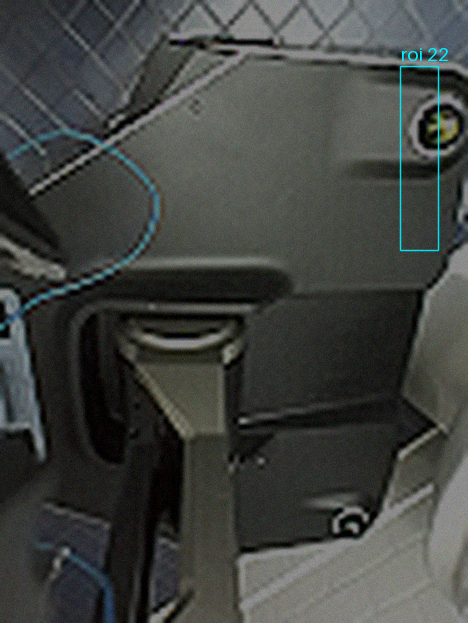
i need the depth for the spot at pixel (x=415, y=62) about 41.4 cm
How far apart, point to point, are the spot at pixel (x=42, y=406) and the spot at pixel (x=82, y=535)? about 67.7 cm
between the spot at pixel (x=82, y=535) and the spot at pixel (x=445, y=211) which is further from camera the spot at pixel (x=82, y=535)
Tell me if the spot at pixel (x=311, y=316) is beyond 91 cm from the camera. no
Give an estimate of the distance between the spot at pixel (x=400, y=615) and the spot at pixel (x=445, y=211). about 71.1 cm
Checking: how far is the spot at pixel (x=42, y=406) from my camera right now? about 48.3 cm
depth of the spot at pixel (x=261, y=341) about 53.3 cm
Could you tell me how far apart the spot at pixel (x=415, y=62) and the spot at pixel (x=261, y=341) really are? about 31.7 cm
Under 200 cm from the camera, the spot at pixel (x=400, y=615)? yes
